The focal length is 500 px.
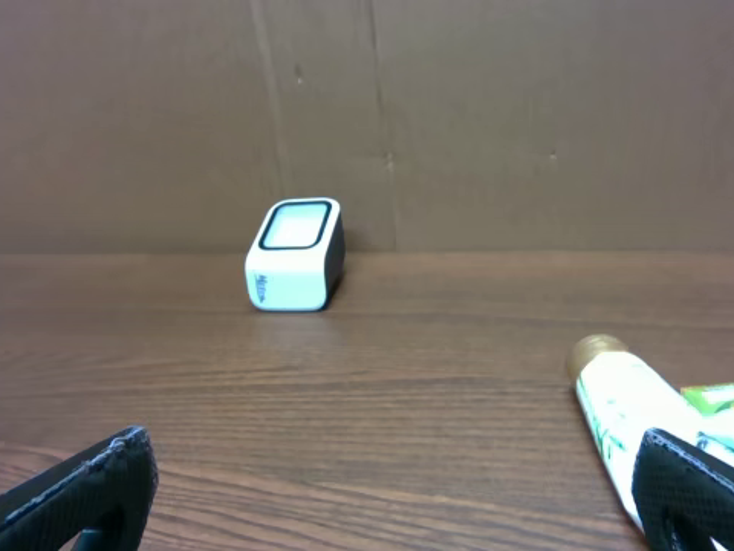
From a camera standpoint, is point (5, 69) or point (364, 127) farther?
point (5, 69)

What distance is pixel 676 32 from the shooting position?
1.536 ft

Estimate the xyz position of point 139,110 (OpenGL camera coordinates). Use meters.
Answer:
(-0.311, 0.226, -0.693)

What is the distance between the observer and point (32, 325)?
0.60 m

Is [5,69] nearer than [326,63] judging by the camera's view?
No

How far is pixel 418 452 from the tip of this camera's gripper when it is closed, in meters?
0.26

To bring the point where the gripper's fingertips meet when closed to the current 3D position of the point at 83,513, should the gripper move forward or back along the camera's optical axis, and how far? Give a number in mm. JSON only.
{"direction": "back", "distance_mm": 18}

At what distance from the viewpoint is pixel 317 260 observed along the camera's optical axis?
20.33 inches

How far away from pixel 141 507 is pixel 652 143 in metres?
0.58

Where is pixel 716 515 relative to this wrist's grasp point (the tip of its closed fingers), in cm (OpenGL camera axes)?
(4.6, 0.0, 2.6)

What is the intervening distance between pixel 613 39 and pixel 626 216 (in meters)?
0.19

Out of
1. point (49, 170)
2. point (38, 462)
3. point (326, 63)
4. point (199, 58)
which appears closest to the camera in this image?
point (38, 462)

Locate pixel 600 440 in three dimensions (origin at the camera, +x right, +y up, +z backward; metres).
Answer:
(0.145, -0.102, -0.301)

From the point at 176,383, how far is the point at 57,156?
0.52m

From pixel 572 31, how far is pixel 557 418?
38.9cm

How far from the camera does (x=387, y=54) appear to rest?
1.836ft

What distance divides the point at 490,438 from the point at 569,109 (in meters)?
0.37

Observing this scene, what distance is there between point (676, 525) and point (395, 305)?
1.471 ft

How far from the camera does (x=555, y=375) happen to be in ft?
1.29

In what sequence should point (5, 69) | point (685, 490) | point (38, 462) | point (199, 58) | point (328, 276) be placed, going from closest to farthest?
point (685, 490) < point (38, 462) < point (328, 276) < point (199, 58) < point (5, 69)

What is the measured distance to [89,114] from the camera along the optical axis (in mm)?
721

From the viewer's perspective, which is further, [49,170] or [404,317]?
[49,170]

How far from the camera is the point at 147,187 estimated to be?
74.7 cm

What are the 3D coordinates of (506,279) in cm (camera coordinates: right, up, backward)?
(15.7, -0.4, -54.9)

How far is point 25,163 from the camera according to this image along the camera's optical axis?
2.629 feet

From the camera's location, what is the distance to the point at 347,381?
16.56 inches

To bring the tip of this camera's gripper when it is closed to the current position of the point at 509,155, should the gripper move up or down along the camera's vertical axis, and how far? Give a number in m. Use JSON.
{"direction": "up", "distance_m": 0.174}
